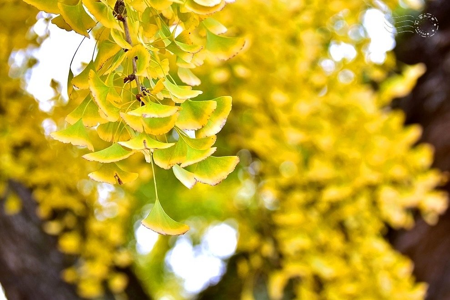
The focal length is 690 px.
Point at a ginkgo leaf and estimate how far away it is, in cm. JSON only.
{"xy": [145, 143], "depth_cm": 74.9}
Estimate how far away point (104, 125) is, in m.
0.810
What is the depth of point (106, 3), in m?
0.761
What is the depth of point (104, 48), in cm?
80.4
